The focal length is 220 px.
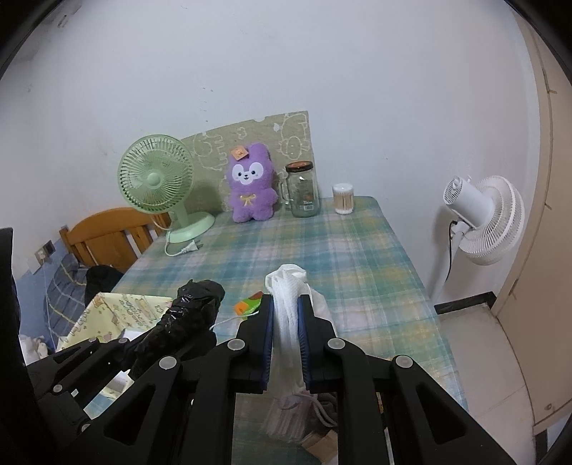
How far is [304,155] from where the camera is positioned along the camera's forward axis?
0.609m

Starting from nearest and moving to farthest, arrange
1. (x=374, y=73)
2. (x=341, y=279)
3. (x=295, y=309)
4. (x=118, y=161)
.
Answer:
(x=295, y=309) → (x=341, y=279) → (x=374, y=73) → (x=118, y=161)

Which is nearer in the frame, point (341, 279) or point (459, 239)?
point (341, 279)

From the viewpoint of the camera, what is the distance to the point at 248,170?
574 millimetres

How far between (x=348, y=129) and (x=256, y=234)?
39.6 centimetres

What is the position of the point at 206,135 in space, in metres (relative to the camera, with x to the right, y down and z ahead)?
(-0.241, -0.343, 0.590)

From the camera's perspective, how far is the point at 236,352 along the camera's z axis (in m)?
0.073

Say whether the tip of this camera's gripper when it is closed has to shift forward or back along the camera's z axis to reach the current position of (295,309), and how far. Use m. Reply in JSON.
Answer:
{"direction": "back", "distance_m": 0.019}

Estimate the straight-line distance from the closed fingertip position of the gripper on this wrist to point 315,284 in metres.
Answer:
0.248

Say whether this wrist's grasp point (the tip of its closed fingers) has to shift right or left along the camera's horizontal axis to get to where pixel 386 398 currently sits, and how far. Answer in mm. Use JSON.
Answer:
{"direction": "right", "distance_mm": 36}

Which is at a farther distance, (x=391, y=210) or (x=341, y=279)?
(x=391, y=210)

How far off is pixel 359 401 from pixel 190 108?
747 millimetres

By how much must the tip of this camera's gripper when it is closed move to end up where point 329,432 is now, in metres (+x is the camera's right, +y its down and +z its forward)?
(0.043, 0.143, 0.023)

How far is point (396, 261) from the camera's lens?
376 millimetres

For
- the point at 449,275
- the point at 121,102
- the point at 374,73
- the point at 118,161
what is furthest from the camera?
the point at 449,275

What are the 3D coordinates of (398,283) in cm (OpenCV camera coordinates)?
(19.0, 6.1, 33.0)

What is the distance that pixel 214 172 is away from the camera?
65.7cm

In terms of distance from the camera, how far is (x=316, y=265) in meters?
0.411

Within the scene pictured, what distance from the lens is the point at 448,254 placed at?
56.8 centimetres

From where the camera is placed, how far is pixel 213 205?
722 millimetres

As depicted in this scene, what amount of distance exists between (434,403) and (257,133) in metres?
0.670

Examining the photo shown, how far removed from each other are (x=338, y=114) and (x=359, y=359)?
632 millimetres

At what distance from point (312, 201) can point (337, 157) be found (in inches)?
6.71

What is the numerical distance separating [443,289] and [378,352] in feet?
3.028

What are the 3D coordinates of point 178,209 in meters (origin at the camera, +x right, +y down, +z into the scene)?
(-0.321, -0.113, 0.610)

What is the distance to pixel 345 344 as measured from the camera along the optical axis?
0.076 metres

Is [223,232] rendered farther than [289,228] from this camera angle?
Yes
